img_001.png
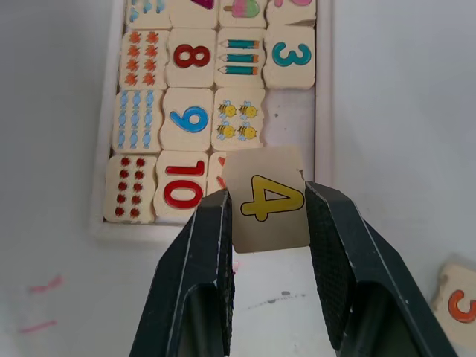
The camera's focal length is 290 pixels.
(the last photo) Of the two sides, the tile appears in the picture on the left.
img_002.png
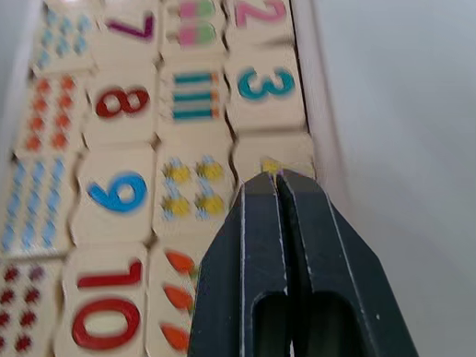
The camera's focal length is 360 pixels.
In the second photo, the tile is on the left.
